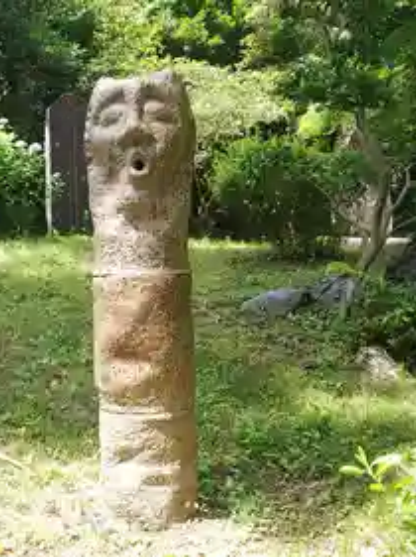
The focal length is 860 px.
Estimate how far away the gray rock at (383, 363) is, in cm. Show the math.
Opposite edges: (361, 348), (395, 381)
Actual size ≈ 31.7 cm
Size in pixels = √((395 − 361)² + (381 − 348)²) = 47 px
Distance from the camera = focal length × actual size / size in pixels = 860 × 31.7 / 47 = 580.0 cm
